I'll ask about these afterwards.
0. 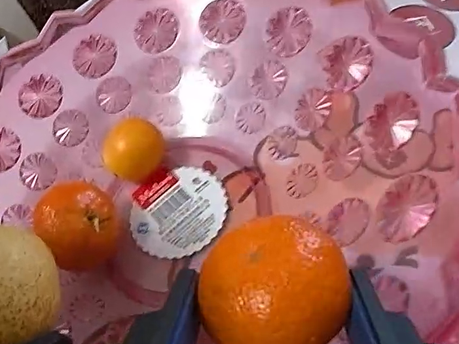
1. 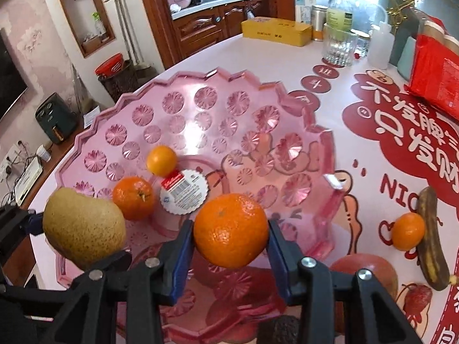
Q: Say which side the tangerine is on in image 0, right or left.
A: left
